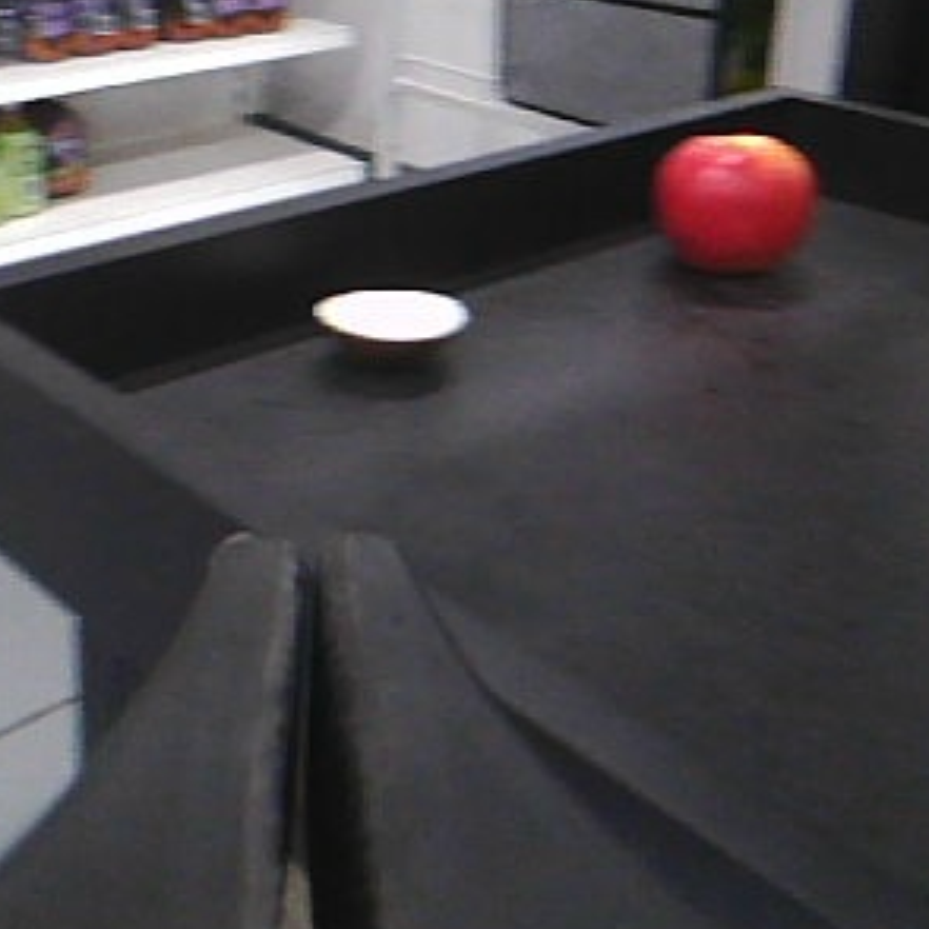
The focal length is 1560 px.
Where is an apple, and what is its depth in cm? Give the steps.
Position in the image: (740, 203)
Edges: (655, 203), (816, 203)
Apparent size = 816 − 655 = 161 px
Actual size ≈ 10.0 cm
Distance from the camera = focal length × actual size ÷ apparent size = 1560 × 10.0 ÷ 161 = 96.9 cm
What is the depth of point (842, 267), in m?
1.040
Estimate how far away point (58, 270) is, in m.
0.822
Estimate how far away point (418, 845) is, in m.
0.076
